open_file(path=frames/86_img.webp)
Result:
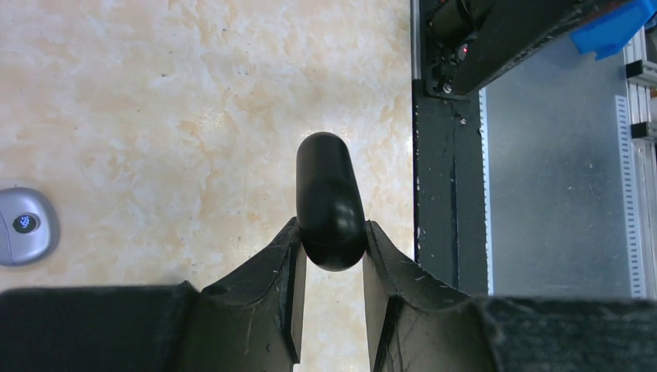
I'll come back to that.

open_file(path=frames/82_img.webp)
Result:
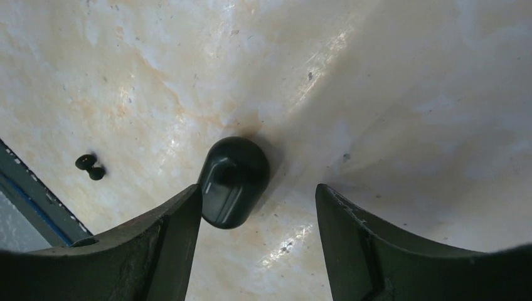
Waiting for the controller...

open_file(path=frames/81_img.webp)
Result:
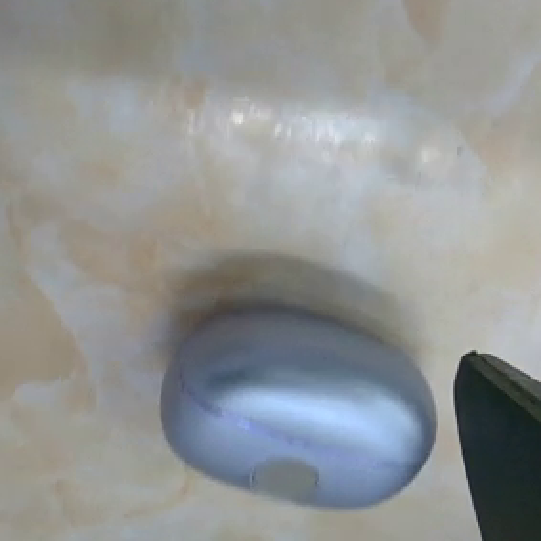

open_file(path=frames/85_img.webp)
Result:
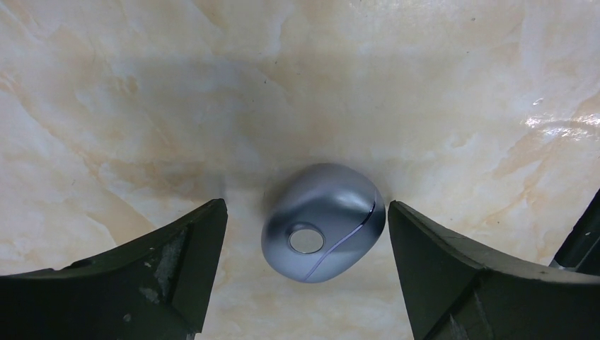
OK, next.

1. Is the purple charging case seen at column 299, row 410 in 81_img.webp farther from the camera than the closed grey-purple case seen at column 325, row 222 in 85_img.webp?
Yes
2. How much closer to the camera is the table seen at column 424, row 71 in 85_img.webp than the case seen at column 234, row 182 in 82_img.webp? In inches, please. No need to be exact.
1 in
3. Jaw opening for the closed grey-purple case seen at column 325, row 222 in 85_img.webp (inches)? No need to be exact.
2 in
